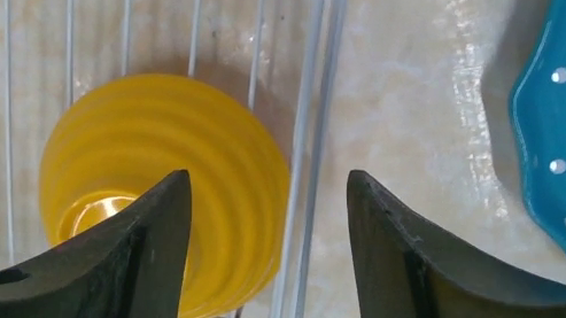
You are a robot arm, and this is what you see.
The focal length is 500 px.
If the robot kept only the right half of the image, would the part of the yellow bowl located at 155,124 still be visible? No.
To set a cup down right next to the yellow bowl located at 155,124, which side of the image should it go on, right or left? Left.
